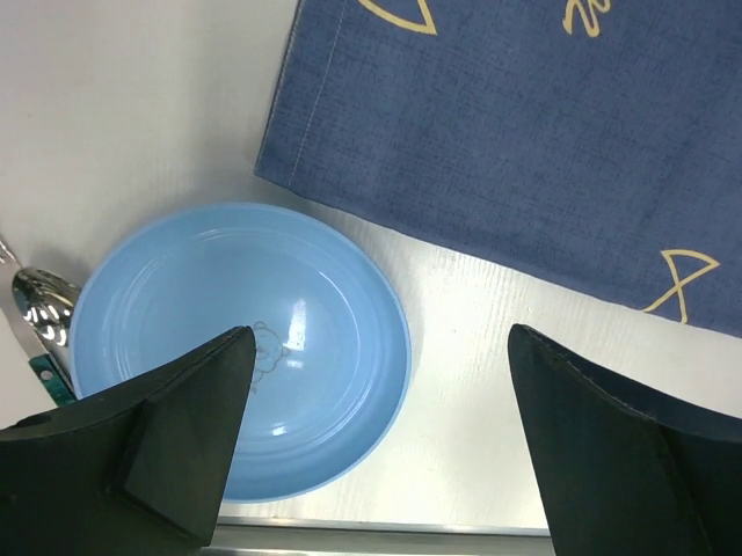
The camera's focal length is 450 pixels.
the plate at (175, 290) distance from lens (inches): 10.8
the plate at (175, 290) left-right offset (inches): 4.9 left
